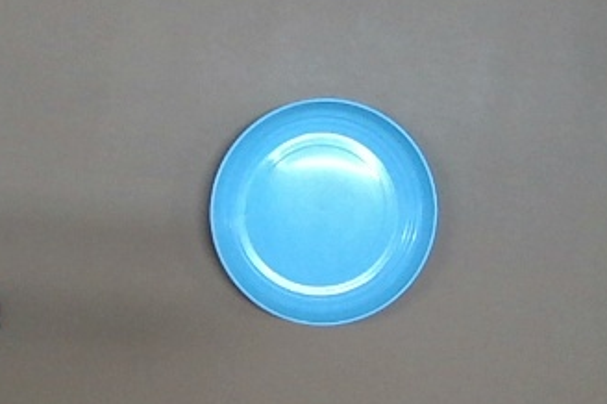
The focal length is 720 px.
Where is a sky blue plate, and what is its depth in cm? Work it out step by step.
Pixel: (321, 210)
Edge pixels: (323, 99), (323, 325)
Size in the image = 325 - 99 = 226 px
Physical size ≈ 19.7 cm
Depth = focal length · physical size / size in the image = 720 · 19.7 / 226 = 62.8 cm
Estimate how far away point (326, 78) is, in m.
0.639
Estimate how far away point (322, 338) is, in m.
0.650
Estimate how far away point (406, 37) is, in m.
0.639
